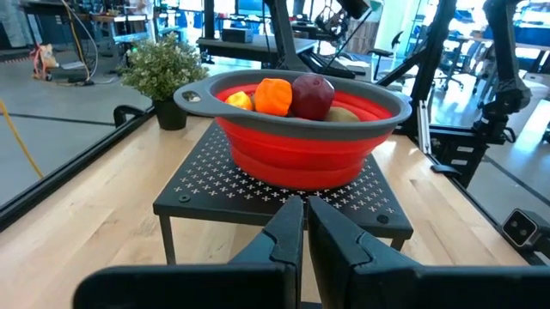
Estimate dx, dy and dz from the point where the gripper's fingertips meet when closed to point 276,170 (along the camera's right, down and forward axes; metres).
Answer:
(-0.011, -0.008, 0.128)

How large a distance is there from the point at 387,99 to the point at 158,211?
24.8 cm

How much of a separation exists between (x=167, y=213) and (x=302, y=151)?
4.87 inches

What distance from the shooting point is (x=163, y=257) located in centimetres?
34.6

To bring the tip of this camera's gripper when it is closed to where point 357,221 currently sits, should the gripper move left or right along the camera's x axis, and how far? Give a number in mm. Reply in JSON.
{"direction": "right", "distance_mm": 57}

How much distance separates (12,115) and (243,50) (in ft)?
9.799

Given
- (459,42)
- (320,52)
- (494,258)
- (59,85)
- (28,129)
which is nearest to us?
(494,258)

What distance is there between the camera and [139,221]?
39.6cm

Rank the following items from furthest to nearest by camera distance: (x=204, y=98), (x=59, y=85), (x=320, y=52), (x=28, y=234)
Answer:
(x=59, y=85) → (x=320, y=52) → (x=28, y=234) → (x=204, y=98)

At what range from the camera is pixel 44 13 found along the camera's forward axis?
361.3 centimetres

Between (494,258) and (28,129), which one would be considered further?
(28,129)

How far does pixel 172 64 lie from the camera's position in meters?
0.591

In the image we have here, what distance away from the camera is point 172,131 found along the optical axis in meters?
0.680

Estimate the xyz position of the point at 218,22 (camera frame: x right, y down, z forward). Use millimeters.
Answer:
(-268, -617, 1266)

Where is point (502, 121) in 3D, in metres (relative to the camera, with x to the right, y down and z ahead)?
(0.629, -0.100, 0.768)

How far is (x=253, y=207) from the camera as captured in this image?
0.237 meters

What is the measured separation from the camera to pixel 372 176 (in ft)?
0.972

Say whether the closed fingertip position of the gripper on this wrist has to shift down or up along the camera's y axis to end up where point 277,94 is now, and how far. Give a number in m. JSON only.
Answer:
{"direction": "up", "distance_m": 0.078}

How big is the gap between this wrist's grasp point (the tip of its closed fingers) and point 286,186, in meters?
0.141

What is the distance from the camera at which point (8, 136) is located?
239.1 centimetres

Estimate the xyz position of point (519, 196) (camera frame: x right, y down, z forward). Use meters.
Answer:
(1.903, 0.305, 2.161)

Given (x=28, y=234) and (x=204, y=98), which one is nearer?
(x=204, y=98)

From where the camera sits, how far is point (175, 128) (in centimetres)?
69.2

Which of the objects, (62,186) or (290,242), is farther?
(62,186)

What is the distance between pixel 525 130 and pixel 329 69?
145.01 inches

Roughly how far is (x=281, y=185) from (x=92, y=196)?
35.3cm

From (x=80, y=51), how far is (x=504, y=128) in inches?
191.31
